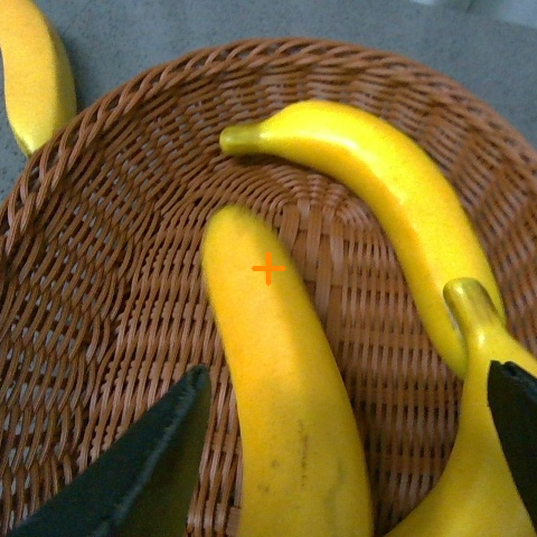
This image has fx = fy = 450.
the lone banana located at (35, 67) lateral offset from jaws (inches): 7 left
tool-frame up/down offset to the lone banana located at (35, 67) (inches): 2 up
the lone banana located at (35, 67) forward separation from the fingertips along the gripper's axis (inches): 8
